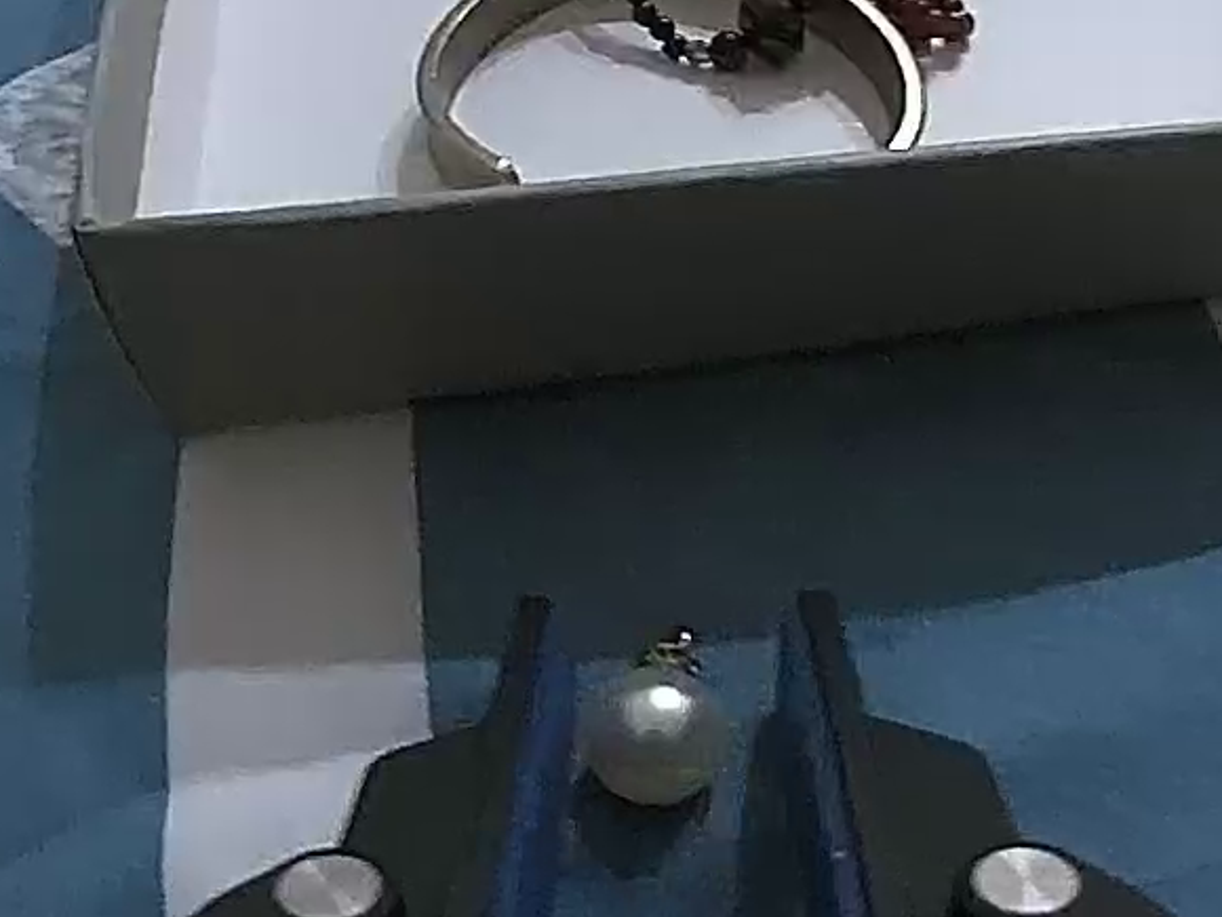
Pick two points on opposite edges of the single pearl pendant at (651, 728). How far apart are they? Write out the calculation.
True size ≈ 1.5 cm
Edge pixels: (624, 667), (686, 804)
Size in the image = sqrt((686 - 624)^2 + (804 - 667)^2) = 150 px
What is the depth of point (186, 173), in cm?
16.6
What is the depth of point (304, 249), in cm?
12.4
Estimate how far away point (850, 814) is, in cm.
8.8
